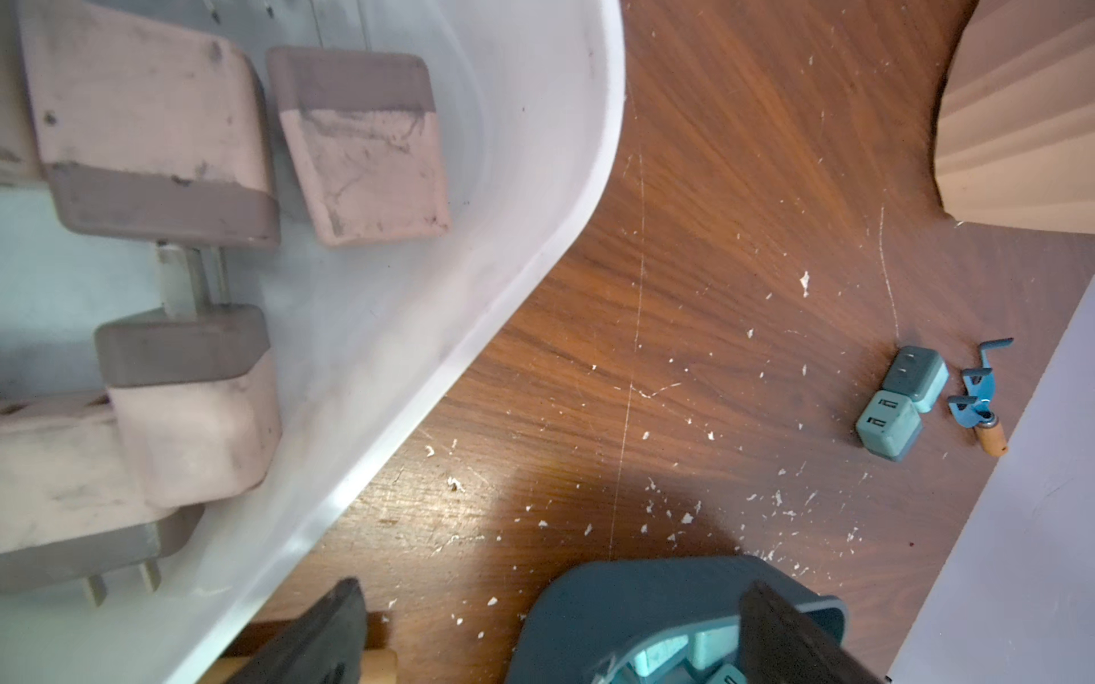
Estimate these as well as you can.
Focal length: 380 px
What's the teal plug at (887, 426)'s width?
0.050 metres
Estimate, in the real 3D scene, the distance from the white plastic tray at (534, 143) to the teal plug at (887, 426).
0.358 metres
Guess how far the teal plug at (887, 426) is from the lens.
0.313 metres
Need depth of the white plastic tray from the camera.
0.127 metres
